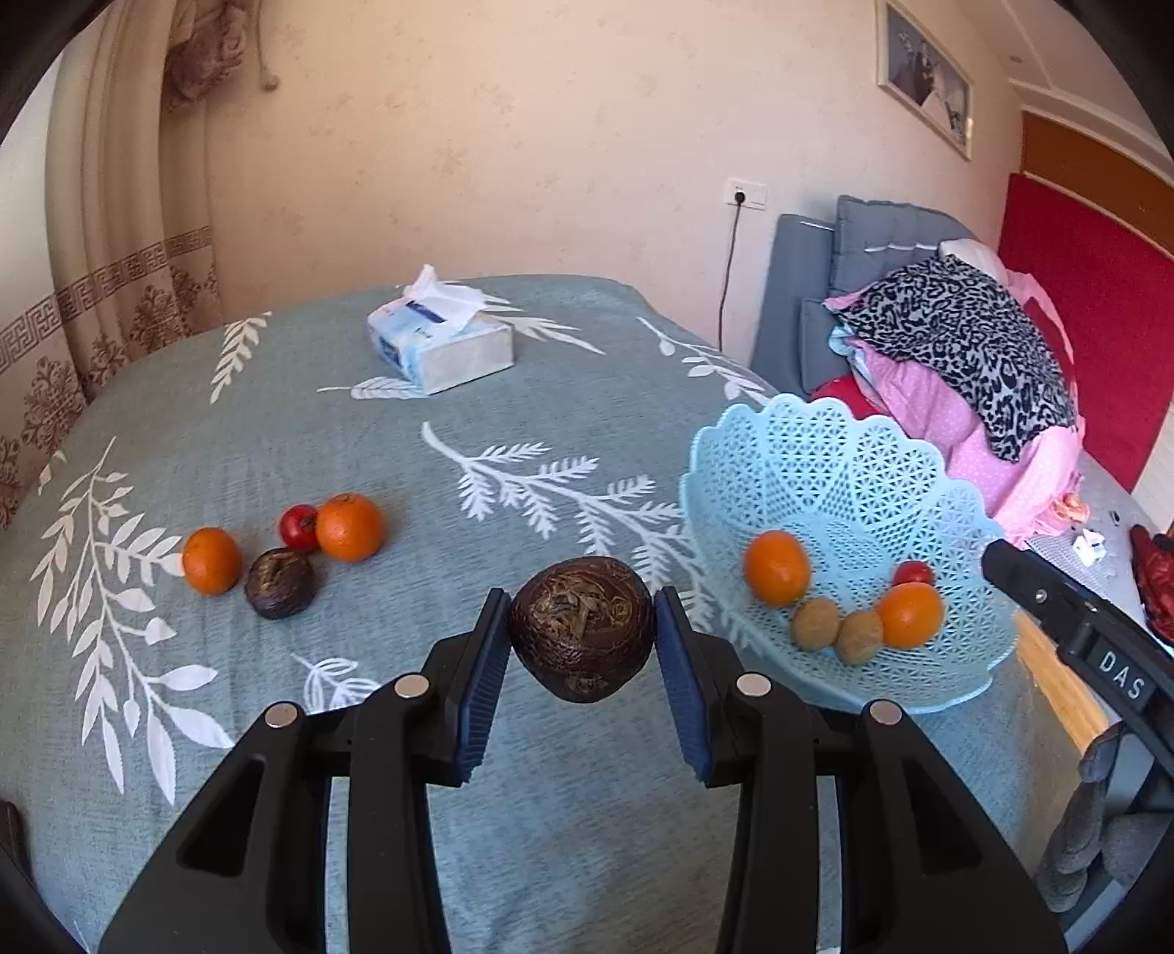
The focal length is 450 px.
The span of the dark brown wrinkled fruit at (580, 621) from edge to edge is 38 millimetres.
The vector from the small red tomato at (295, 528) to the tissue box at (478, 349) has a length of 216 millimetres.
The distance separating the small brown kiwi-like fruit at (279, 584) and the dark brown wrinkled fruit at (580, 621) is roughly 169 millimetres.
